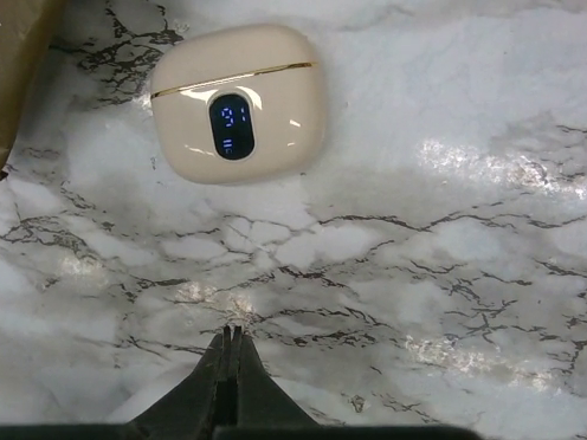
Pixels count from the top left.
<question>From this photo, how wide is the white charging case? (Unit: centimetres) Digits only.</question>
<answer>5.2</answer>
